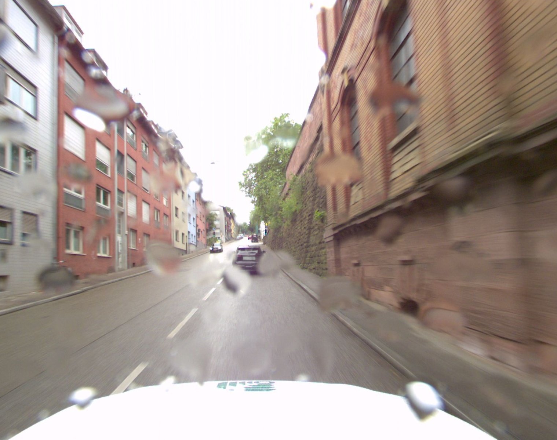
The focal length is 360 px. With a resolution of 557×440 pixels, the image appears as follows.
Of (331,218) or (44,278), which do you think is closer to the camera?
(331,218)

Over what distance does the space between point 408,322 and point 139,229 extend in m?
24.6

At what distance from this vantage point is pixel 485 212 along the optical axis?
15.0ft

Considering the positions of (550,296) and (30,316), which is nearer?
(550,296)

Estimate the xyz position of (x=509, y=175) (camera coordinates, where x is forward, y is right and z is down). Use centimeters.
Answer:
(428, 251, -46)

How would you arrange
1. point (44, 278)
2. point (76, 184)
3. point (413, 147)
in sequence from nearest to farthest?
point (413, 147), point (44, 278), point (76, 184)

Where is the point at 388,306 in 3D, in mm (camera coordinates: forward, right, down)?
(8127, 2390, 1913)

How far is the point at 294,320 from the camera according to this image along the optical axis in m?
7.53

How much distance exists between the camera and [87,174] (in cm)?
1888

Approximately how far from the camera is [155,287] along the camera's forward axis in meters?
13.9

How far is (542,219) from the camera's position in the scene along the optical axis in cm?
407

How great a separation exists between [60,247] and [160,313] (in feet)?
33.6

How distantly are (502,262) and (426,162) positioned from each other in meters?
2.52

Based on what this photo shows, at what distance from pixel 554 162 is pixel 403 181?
3.58 meters

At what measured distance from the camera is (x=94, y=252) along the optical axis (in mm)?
19091

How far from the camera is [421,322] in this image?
660 centimetres

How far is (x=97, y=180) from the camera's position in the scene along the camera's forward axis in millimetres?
20256

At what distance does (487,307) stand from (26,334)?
7.77 meters

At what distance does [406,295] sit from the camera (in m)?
7.04

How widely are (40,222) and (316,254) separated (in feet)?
41.8

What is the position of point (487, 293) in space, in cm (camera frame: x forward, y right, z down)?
(455, 248, 89)

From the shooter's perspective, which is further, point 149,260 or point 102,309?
point 149,260

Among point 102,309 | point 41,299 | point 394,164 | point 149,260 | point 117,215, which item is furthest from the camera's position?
point 149,260
